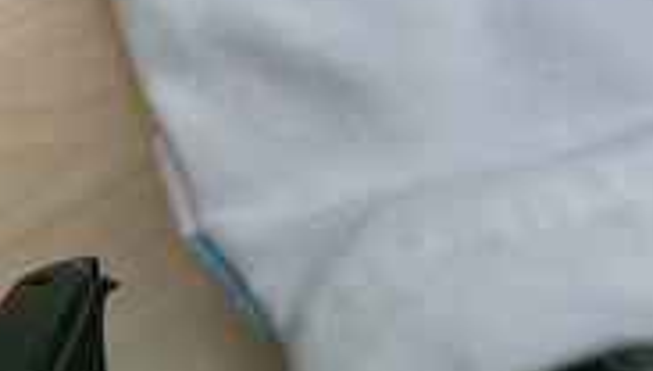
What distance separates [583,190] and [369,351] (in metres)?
0.047

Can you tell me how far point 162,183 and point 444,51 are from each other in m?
0.068

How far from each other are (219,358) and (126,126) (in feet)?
0.210

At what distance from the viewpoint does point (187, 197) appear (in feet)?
0.534

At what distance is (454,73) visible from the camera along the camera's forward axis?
165 millimetres

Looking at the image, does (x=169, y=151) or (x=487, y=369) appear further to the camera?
(x=169, y=151)

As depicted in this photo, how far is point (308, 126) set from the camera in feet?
0.535

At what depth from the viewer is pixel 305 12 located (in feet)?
0.569

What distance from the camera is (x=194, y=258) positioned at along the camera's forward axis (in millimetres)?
166

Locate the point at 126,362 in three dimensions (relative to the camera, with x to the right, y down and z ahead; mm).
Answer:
(-41, 37, 155)

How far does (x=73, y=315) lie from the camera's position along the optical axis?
0.085 m

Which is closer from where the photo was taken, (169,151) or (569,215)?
(569,215)

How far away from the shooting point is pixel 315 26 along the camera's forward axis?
172 mm

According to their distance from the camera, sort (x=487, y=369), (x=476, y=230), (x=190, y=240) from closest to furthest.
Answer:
(x=487, y=369) < (x=476, y=230) < (x=190, y=240)

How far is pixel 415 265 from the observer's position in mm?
105

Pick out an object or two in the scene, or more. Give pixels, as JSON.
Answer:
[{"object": "tote bag", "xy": [554, 187]}]

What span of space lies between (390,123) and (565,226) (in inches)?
1.94

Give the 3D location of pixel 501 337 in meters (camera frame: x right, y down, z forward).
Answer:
(0.020, 0.018, 0.091)
